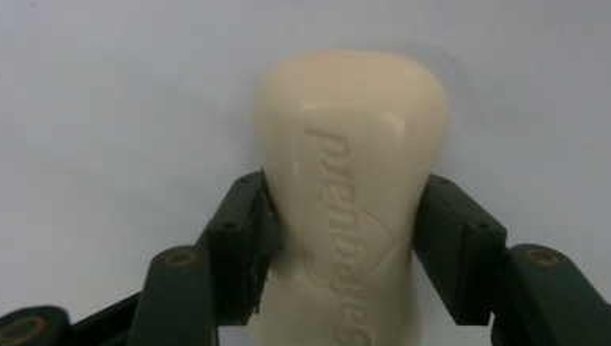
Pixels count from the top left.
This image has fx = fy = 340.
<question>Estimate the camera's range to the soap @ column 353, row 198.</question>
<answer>Depth: 8.2 cm.</answer>
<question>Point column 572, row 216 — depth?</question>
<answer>11.3 cm.</answer>
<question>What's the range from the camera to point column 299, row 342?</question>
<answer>Maybe 9.2 cm.</answer>
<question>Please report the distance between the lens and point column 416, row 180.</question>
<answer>It's about 8.5 cm away.</answer>
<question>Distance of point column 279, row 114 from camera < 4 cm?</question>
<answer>No.</answer>
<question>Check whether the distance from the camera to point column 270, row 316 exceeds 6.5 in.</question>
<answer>No.</answer>
